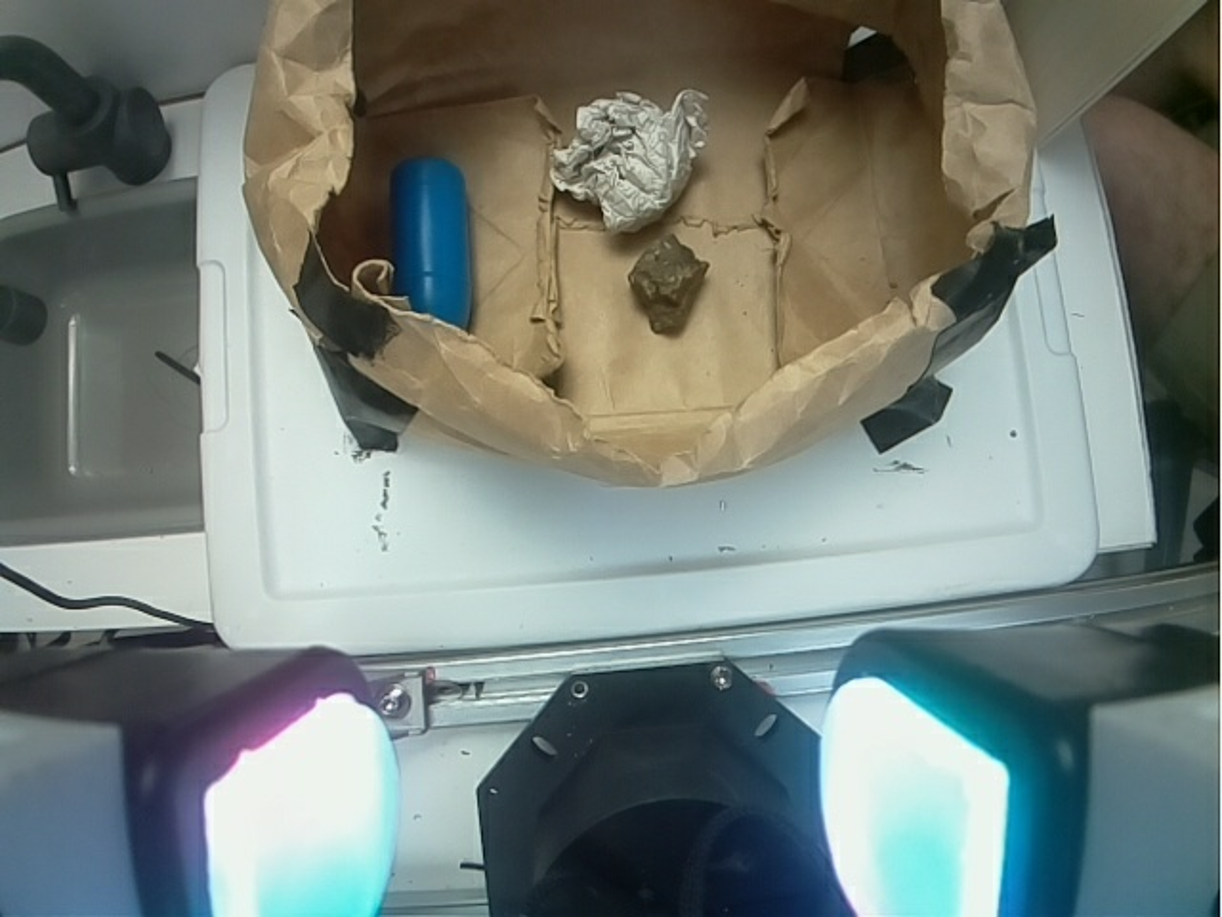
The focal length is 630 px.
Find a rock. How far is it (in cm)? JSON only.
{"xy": [669, 281], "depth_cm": 26.8}
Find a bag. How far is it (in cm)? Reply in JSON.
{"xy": [669, 428], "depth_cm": 28.5}
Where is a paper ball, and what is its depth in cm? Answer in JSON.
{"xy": [627, 153], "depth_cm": 26.6}
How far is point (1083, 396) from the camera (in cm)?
28.5
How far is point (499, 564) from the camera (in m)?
0.286
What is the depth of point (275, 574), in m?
0.288
